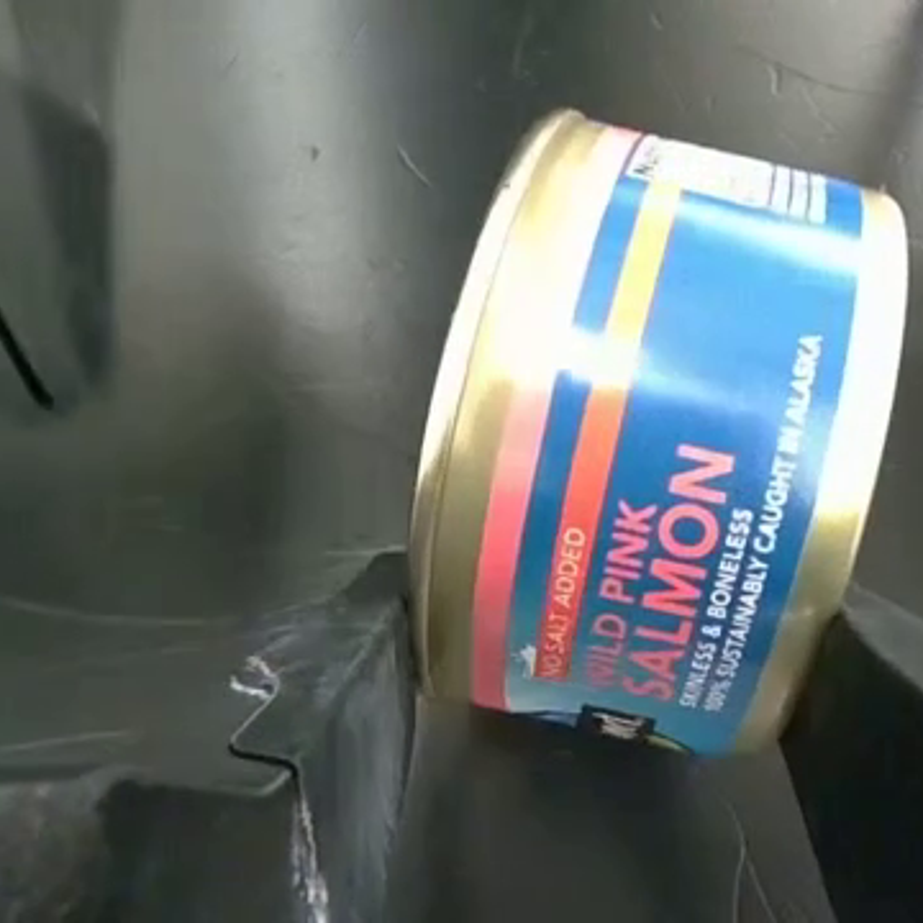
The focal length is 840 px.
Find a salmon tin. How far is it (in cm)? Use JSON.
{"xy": [660, 439], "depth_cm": 8.1}
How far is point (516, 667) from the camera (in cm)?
9.1
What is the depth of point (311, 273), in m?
0.19
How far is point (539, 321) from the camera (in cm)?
8.3
